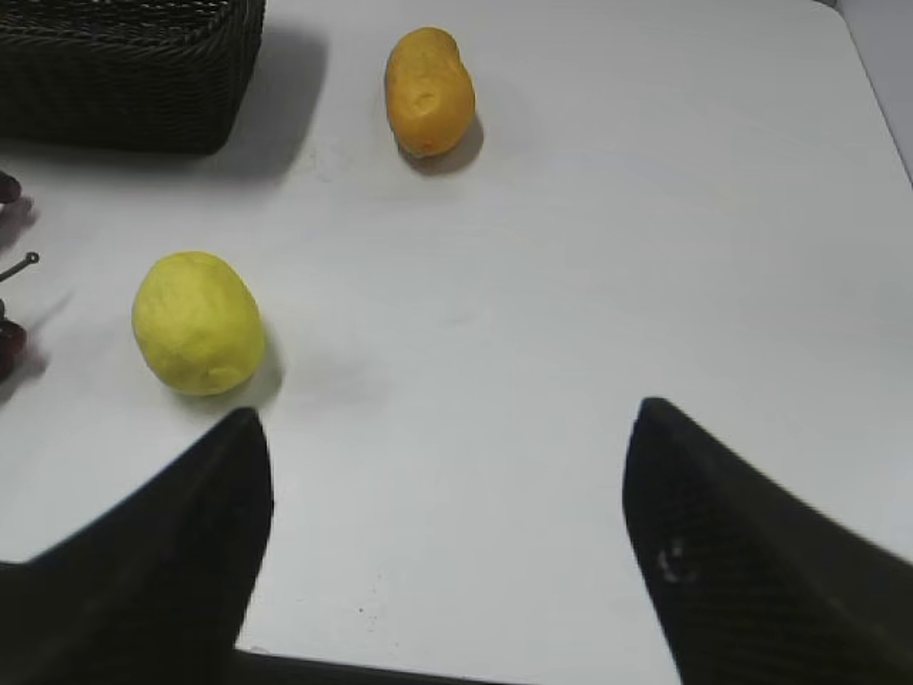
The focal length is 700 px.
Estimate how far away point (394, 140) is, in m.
0.493
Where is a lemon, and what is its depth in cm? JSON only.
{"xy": [196, 323], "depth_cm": 32.7}
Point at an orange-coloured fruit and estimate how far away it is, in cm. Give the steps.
Pixel: (428, 92)
Opposite edges: (387, 100), (472, 83)
Apparent size = √((472 − 387)² + (100 − 83)²) = 87 px
Real size ≈ 5.8 cm
Depth = focal length × real size ÷ apparent size = 700 × 5.8 ÷ 87 = 46.7 cm
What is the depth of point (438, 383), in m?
0.379
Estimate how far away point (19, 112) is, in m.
0.441
